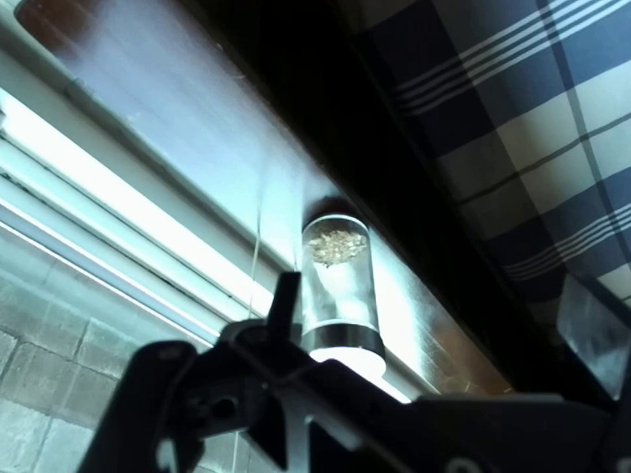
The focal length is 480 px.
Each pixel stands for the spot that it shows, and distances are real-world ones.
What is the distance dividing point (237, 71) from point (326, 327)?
0.130m

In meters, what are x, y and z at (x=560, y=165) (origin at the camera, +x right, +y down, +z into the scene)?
(0.286, -0.083, 0.551)

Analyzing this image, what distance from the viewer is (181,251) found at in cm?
37.6

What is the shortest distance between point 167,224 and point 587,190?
50.2 centimetres

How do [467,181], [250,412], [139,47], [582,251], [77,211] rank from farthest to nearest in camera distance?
1. [582,251]
2. [467,181]
3. [77,211]
4. [139,47]
5. [250,412]

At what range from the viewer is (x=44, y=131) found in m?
0.282

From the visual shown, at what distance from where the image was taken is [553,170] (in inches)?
21.92

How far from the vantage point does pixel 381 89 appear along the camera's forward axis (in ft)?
1.589

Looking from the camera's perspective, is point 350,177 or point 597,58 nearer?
point 350,177

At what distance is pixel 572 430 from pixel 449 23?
0.423m

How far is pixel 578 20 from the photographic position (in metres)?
0.431

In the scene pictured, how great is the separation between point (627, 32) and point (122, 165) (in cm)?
46.0

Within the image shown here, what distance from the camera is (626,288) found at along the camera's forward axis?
71.0cm

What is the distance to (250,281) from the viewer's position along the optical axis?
15.46 inches

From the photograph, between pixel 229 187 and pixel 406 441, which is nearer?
pixel 406 441

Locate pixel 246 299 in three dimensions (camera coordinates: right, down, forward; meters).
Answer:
(-0.060, 0.055, 0.422)

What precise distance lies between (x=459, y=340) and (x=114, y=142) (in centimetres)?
30.2

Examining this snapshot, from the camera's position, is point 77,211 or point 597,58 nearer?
point 77,211

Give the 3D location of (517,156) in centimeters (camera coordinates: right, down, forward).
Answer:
(23.0, -9.2, 53.9)

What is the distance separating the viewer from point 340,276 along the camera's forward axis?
264 mm

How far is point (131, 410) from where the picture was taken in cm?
9.1

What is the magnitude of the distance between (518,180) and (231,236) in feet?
1.198

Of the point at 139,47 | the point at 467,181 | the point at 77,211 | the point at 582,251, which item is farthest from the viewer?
the point at 582,251
